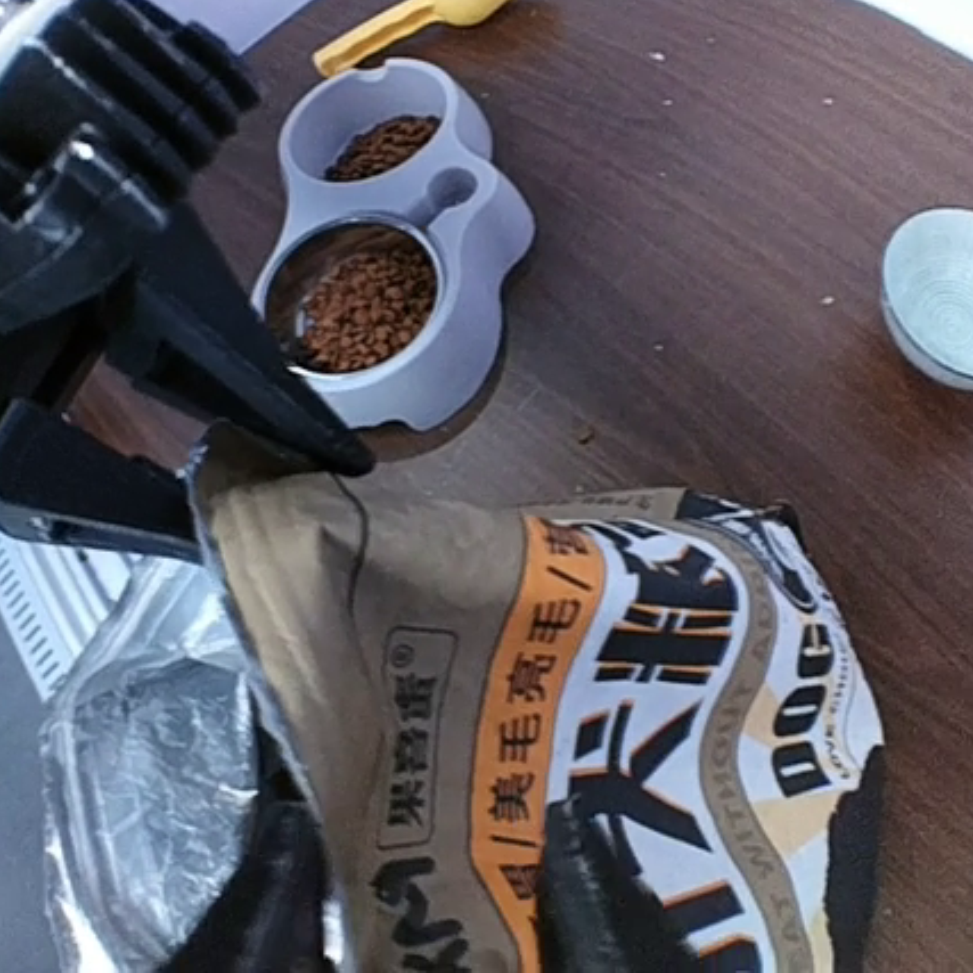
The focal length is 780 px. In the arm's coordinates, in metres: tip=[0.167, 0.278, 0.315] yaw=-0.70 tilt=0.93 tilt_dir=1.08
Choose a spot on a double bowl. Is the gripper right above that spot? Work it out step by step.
Double bowl: pixel (465, 347)
Going straight down, the gripper lands at: (595, 798)
Error right in the image ≈ -0.050 m
Error up in the image ≈ 0.255 m
Image right, in the arm's axes = (cos(yaw), sin(yaw)) = (cos(-0.70), sin(-0.70)) = (0.765, -0.644)
Image up, in the arm's axes = (-sin(yaw), cos(yaw)) = (0.644, 0.765)
Move = error right × image right + error up × image up = -0.050 × (0.765, -0.644) + 0.255 × (0.644, 0.765) = (0.126, 0.227) m
New position = tip + move = (0.167, 0.278) + (0.126, 0.227) = (0.293, 0.505) m
Distance to move = √(0.126² + 0.227²) = 0.260 m
Lined up (within 0.02 m)? 0.260 ≥ 0.02, so no
